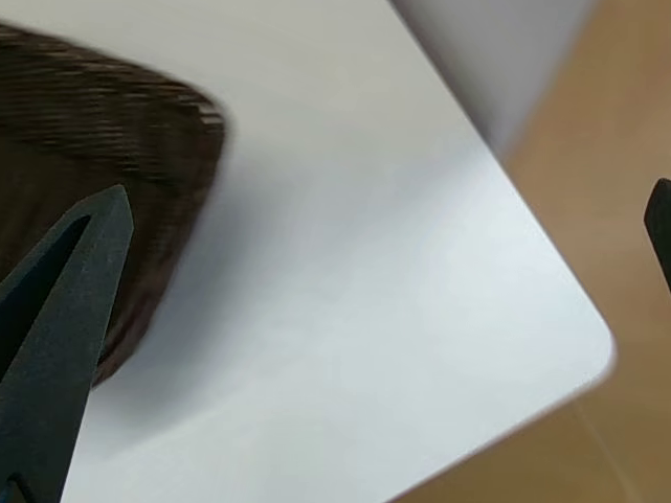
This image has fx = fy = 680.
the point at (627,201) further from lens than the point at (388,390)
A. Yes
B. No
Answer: A
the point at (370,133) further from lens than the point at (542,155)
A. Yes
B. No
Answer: B
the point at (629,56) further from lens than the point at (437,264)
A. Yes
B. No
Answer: A
